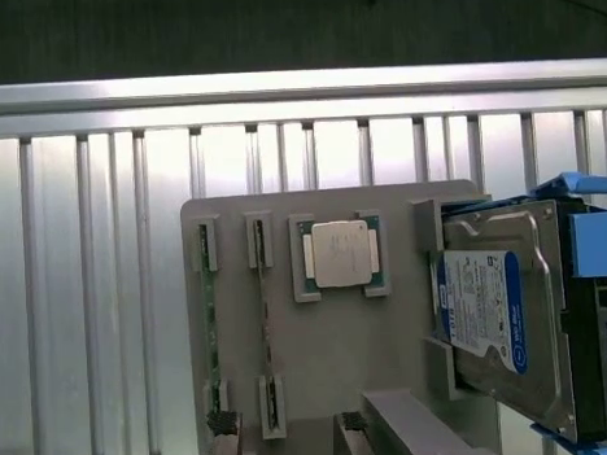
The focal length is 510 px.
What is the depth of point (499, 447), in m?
0.356
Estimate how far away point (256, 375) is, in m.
0.347
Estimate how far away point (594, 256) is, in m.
0.204
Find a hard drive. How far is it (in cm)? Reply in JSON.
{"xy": [525, 283], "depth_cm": 23.3}
